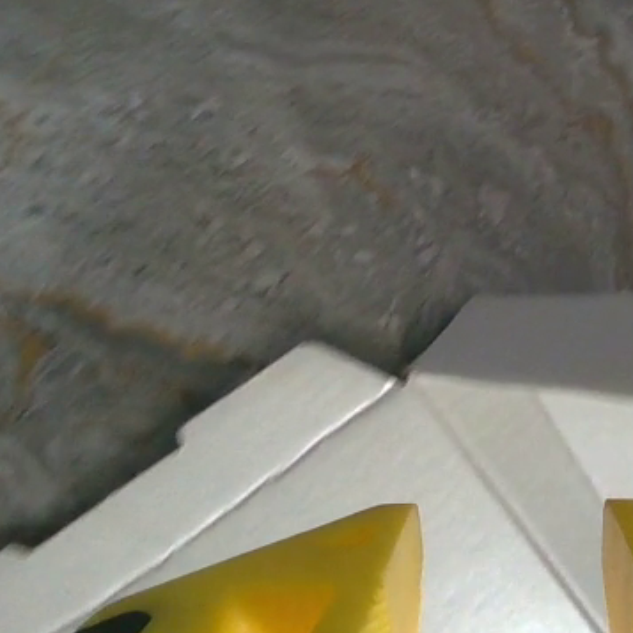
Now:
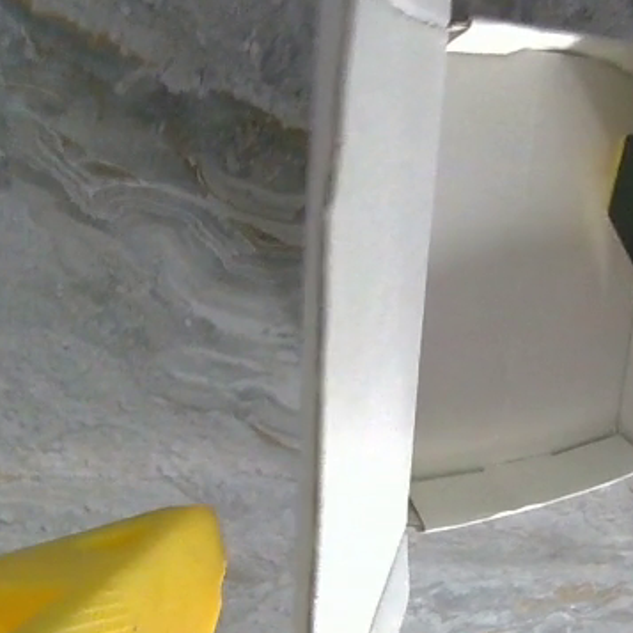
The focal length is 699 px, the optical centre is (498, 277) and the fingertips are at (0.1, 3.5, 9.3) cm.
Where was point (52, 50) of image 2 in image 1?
[134, 369]
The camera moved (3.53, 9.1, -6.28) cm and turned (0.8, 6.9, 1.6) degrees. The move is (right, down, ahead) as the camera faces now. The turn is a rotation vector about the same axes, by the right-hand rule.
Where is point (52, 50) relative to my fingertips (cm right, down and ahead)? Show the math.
Same point in image 1: (134, 369)
Lens distortion: small
Corrected for the turn = (134, 369) rotated by (-0.8, -6.9, -1.6) degrees = (21, 398)
Disparity in y = 398 - 50 = 348 px
Pixels from centre = 398 - 277 = 121 px
Depth = (focal length * move down - pixels from centre * move ahead) / disparity = (699 * 9.1 - 121 * (-6.28)) / 348 = (6360.9 - (-759.88)) / 348 = 7120.78 / 348 = 20.5 cm
Right of the camera ~ -13.3 cm
Down from the camera ~ -6.8 cm
Offset = (right, down, depth) - fingertips = (-13.3, -6.8, 20.5) - (0.1, 3.5, 9.3) = (-13.4, -10.3, 11.2) cm
Between the fingers? no
